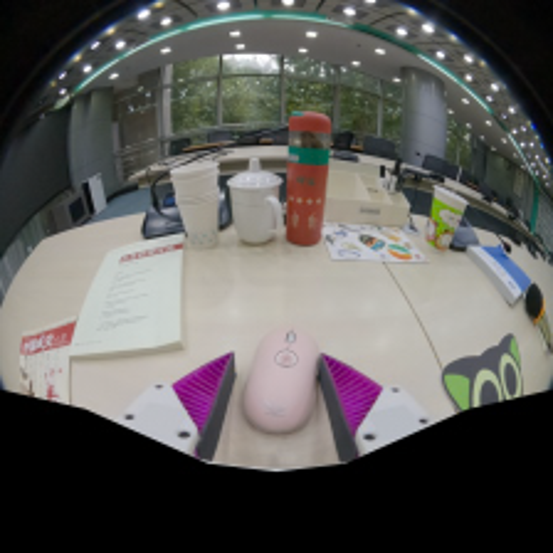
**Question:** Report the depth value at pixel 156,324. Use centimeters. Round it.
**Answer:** 21 cm

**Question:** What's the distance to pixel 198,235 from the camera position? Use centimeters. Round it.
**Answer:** 34 cm

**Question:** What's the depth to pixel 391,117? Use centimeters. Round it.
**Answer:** 379 cm

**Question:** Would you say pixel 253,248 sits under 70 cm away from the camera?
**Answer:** yep

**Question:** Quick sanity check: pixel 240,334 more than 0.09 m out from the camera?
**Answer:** yep

